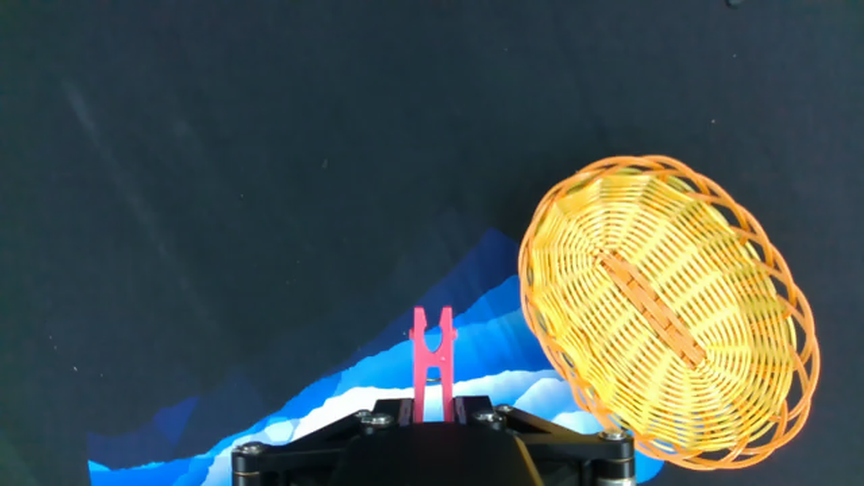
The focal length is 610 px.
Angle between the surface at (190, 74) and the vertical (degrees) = 90
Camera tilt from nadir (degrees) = 11
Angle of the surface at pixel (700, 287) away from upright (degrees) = 82
